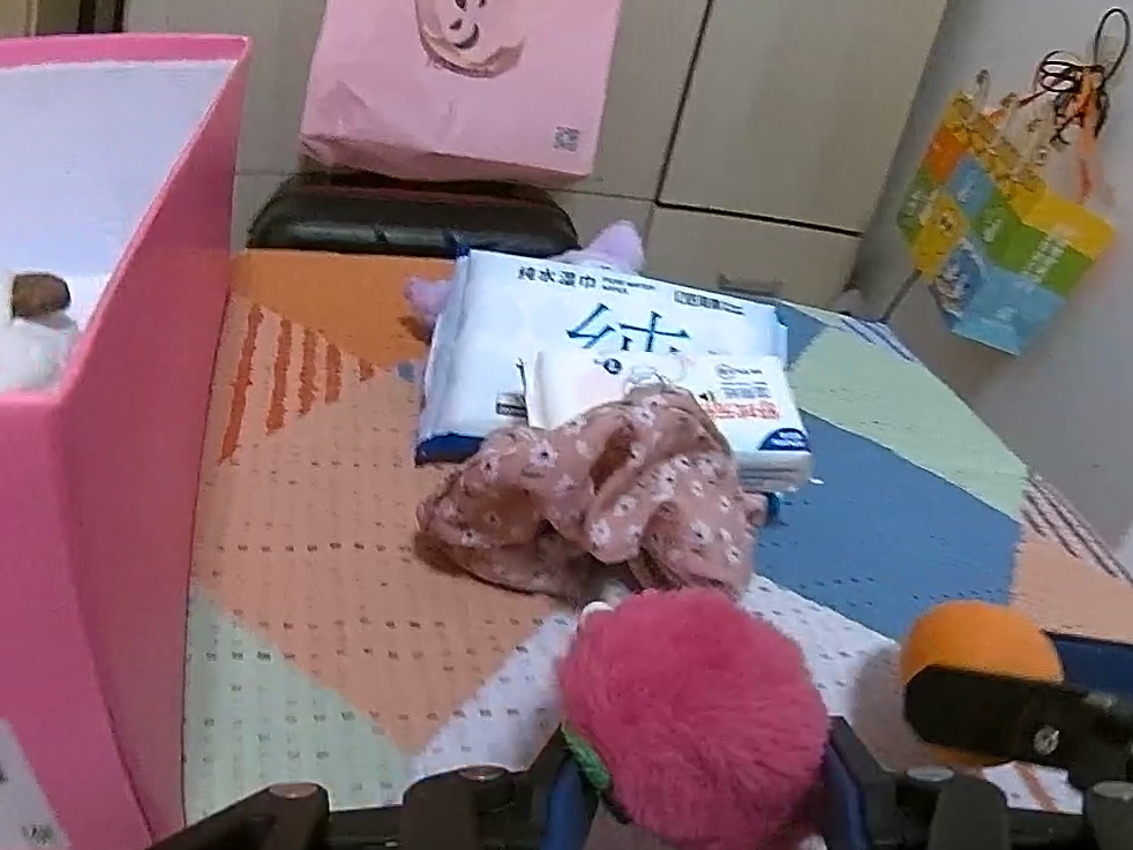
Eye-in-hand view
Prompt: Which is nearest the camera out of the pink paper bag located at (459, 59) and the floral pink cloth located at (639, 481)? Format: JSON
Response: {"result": "floral pink cloth"}

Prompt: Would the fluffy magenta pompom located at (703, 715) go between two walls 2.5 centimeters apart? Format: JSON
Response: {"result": false}

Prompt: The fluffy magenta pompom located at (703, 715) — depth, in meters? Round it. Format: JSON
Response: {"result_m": 0.12}

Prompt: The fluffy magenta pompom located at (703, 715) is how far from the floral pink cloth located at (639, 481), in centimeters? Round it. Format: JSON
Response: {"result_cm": 9}

